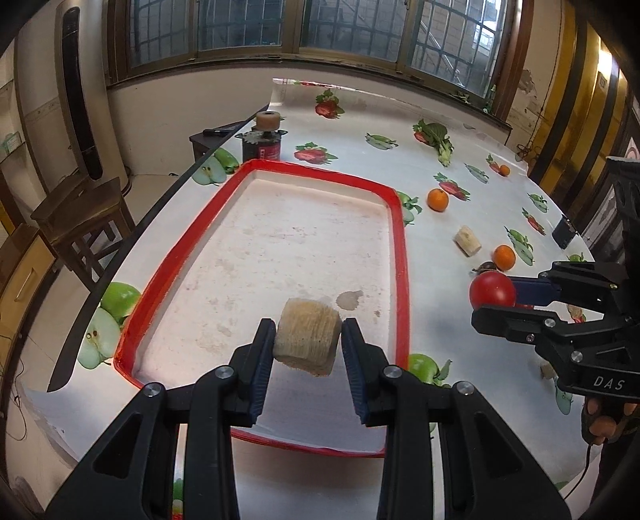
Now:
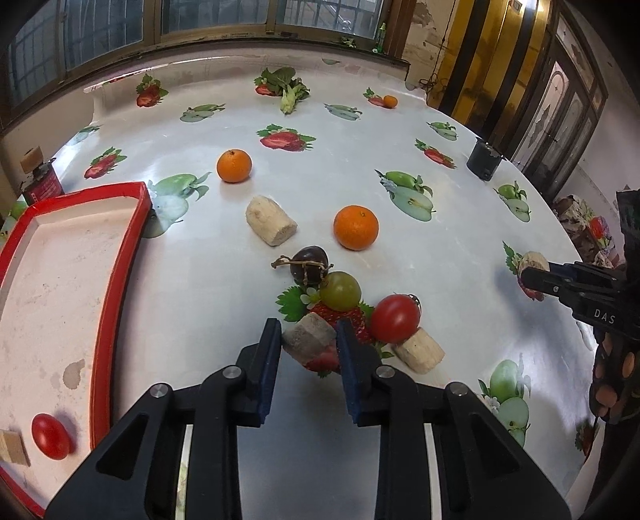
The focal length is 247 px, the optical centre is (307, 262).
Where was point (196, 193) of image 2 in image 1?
[415, 209]
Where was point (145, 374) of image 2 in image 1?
[413, 306]
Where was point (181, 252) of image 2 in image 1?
[420, 243]
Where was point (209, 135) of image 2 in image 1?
[401, 167]
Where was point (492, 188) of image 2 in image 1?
[566, 255]
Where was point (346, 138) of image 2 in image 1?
[485, 198]
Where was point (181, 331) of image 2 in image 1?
[432, 287]
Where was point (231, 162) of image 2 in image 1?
[441, 197]
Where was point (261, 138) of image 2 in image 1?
[438, 182]
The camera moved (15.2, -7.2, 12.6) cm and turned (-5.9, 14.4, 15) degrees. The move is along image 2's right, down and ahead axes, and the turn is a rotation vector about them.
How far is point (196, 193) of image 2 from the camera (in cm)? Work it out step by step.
Match in image 1: (415, 209)
Lens distortion: too large to triangulate
Depth by eye ≈ 21.9 cm
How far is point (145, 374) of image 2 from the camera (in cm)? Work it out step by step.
Match in image 1: (413, 306)
Lens distortion: too large to triangulate
Depth by eye ≈ 11.9 cm
